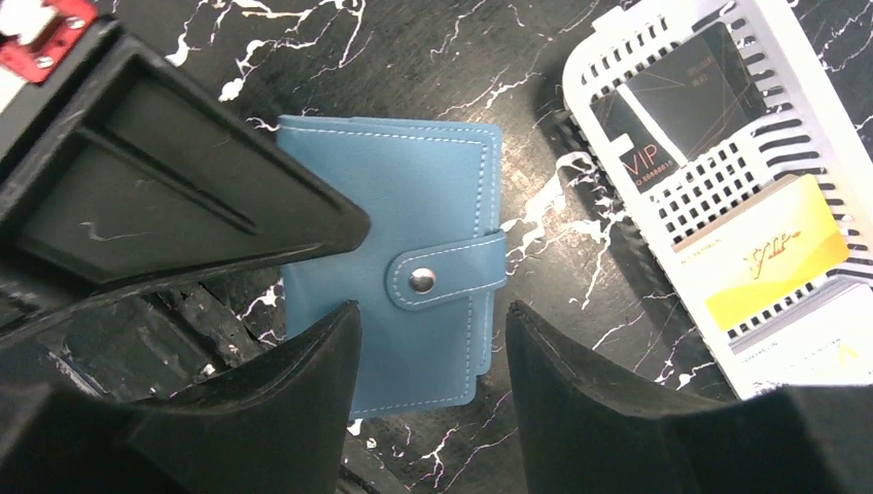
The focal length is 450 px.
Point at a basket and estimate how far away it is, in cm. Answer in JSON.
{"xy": [801, 139], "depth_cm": 23.0}
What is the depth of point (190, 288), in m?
0.27
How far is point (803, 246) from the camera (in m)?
0.24
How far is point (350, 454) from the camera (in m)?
0.28
